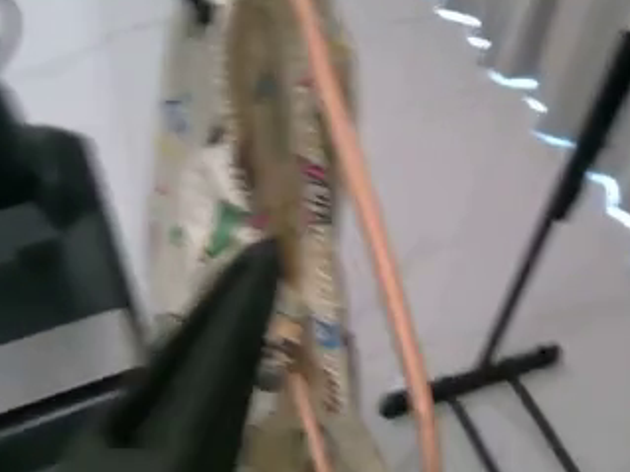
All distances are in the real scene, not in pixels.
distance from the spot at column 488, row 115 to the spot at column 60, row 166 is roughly 1546 millimeters
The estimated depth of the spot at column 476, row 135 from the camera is 1802 millimeters.
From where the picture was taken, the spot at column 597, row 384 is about 1235 millimeters away.
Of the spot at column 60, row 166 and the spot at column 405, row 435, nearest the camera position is the spot at column 60, row 166.
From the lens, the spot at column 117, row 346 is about 432 millimeters away.
